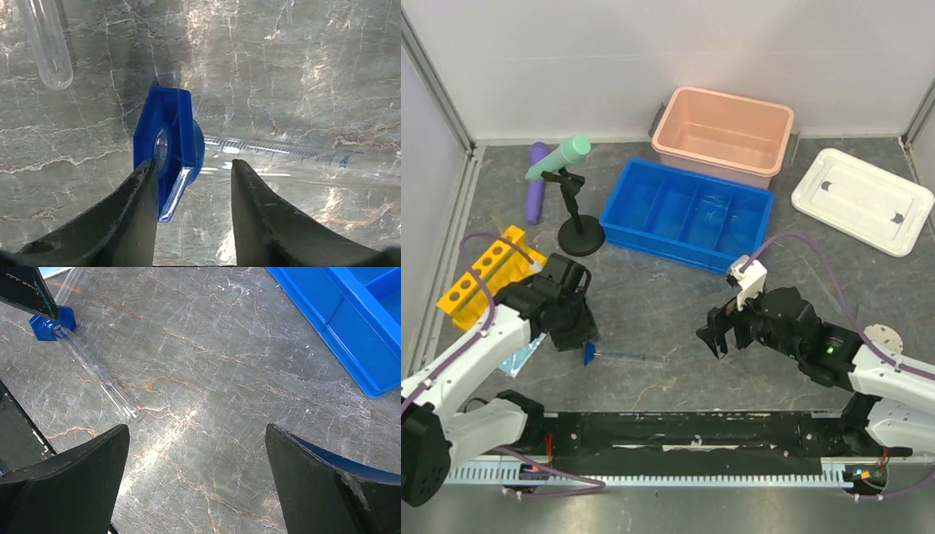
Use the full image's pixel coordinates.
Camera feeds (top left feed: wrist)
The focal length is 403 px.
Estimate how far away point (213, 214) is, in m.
0.235
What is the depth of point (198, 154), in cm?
15.3
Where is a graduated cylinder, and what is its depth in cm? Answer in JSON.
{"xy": [319, 154], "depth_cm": 22.4}
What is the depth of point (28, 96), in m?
0.167
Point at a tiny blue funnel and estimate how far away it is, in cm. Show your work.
Location: (169, 138)
Edge pixels: (164, 222), (173, 88)
Size in the image = √((173 − 164)² + (222 − 88)²) = 134 px
True size ≈ 5.1 cm
Distance from the camera = focal length × true size / size in the image = 403 × 5.1 / 134 = 15.3 cm
